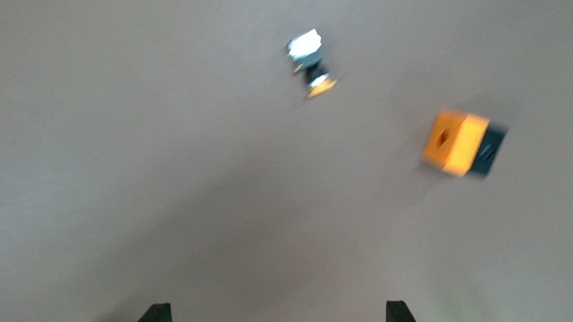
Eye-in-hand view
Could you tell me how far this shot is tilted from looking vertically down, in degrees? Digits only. 14
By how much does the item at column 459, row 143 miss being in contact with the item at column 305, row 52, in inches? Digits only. 6.4
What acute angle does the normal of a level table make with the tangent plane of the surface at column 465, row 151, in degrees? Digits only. 85
